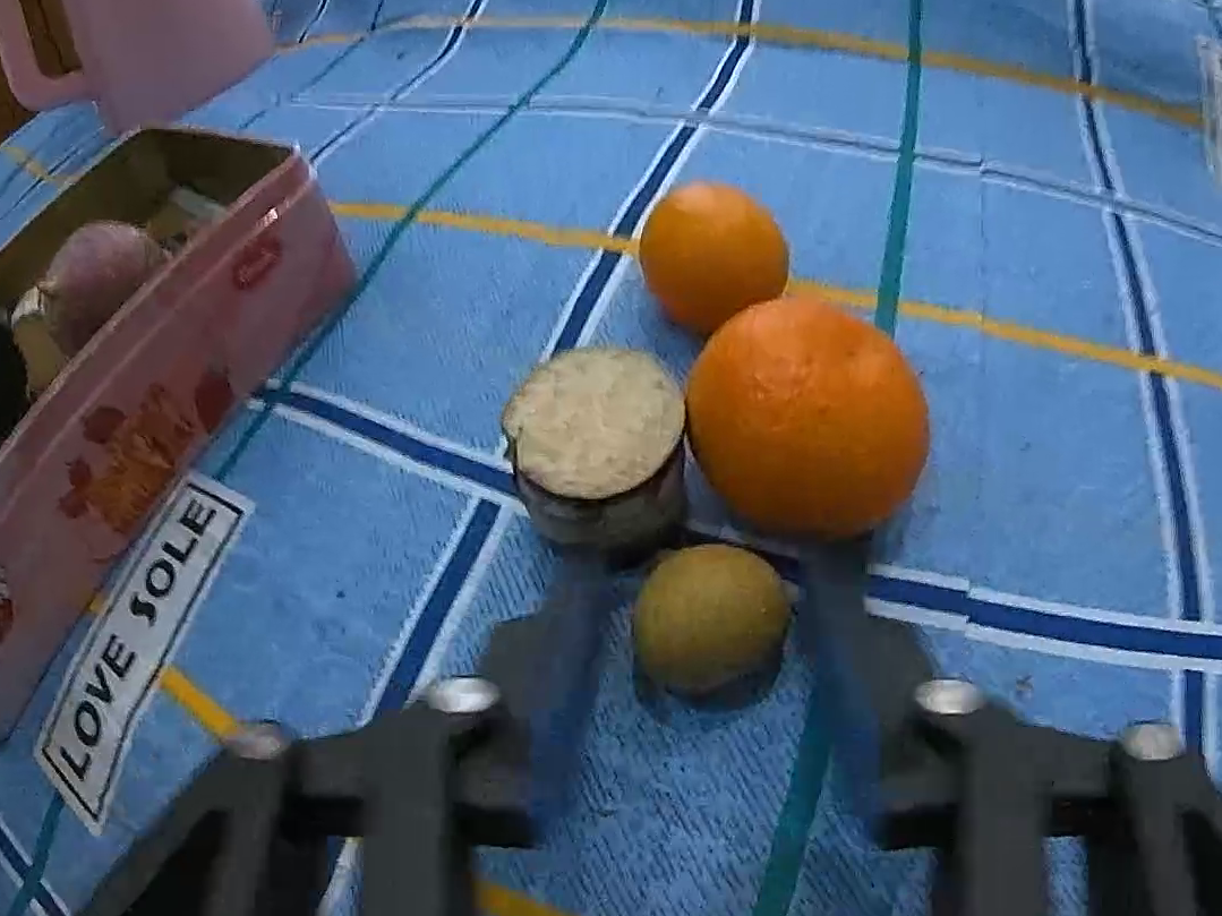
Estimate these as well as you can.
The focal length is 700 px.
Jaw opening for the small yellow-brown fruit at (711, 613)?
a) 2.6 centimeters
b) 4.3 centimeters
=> a
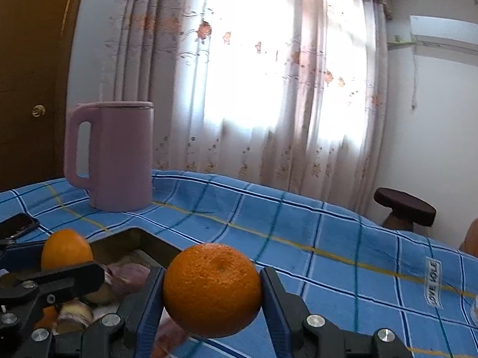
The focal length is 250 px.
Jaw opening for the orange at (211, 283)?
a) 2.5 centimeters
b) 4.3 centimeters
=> b
